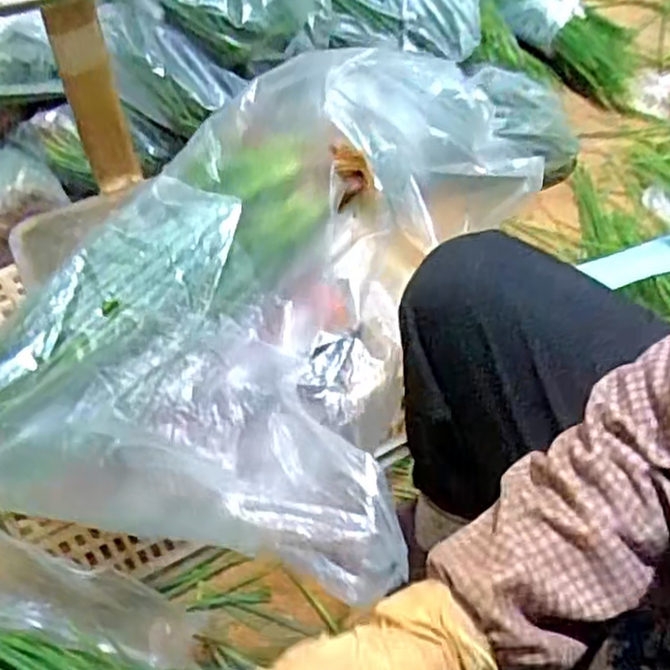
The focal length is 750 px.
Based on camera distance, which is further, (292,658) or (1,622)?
(1,622)

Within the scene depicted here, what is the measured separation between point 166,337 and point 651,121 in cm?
111.2

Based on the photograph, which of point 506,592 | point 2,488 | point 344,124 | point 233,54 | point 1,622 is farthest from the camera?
point 233,54

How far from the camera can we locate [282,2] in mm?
1075

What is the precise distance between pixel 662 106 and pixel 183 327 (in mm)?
1134

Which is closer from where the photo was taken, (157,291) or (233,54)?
(157,291)

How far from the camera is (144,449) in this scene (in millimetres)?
488

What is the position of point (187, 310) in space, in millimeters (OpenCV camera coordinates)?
(-120, -19, 602)

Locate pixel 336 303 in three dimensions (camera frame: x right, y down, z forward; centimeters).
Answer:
(0.1, -3.0, 72.5)

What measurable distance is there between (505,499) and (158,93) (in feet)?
2.837

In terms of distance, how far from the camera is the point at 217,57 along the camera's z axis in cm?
108.1

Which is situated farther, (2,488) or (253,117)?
(253,117)

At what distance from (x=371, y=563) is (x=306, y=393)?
25.7 cm

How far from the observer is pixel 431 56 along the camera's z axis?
4.057ft

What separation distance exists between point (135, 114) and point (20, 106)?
187 mm

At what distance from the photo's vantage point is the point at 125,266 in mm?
621

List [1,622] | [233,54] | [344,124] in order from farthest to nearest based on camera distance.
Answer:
[233,54]
[344,124]
[1,622]

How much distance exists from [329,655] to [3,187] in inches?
37.56

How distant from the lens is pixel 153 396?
1.755 feet

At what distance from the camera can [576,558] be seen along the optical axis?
37.4 centimetres

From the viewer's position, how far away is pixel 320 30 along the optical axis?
1.181 metres

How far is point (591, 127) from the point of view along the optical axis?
52.61 inches

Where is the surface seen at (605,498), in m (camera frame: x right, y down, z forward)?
(0.137, 0.084, 0.381)
